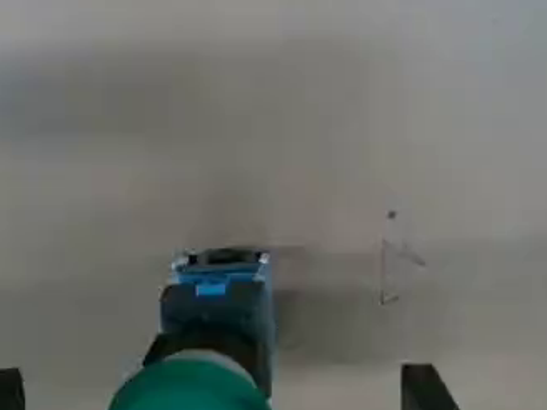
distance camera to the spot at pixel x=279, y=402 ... 226 millimeters
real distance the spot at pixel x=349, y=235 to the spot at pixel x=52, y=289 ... 101 millimeters
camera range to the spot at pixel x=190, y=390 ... 143 millimeters
